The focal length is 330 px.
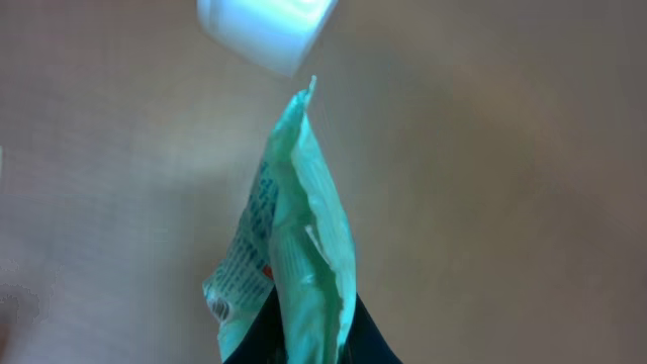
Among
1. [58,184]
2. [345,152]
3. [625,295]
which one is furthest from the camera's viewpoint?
[625,295]

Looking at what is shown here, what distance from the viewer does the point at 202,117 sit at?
0.239 meters

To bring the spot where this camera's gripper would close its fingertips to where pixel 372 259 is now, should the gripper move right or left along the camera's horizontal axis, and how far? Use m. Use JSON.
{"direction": "right", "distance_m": 0.043}

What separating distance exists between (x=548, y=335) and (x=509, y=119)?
0.218 m

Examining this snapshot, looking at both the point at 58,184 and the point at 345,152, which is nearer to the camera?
the point at 58,184

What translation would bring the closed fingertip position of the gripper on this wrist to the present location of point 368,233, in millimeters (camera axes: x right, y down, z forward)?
(40, 8, 177)

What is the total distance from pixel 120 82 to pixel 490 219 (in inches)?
12.96

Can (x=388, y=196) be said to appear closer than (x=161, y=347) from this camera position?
No

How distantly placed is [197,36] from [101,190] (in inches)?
5.04

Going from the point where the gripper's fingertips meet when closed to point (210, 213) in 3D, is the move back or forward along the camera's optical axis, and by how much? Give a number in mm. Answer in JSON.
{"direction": "forward", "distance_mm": 141}

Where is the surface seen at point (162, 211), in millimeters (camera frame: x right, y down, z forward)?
(-110, 21, 227)

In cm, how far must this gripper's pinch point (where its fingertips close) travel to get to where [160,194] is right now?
17.5

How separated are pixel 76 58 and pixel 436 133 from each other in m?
0.283

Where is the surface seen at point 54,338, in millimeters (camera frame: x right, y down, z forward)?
(-167, 99, 204)

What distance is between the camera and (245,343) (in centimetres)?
6.1

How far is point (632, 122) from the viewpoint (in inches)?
14.90

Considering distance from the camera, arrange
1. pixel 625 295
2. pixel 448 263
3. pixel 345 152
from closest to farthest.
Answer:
1. pixel 345 152
2. pixel 448 263
3. pixel 625 295

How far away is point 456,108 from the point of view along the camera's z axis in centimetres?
30.7

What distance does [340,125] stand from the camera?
271 millimetres

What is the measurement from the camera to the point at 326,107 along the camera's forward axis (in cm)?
26.8

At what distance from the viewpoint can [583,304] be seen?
0.340m

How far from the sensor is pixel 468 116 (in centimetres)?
31.1

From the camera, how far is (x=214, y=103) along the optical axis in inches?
9.52

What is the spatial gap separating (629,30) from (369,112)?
0.365 m

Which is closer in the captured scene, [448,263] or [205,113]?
[205,113]

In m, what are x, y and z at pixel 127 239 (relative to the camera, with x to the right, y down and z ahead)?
(-0.130, 0.039, 0.219)

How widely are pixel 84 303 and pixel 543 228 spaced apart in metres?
0.399
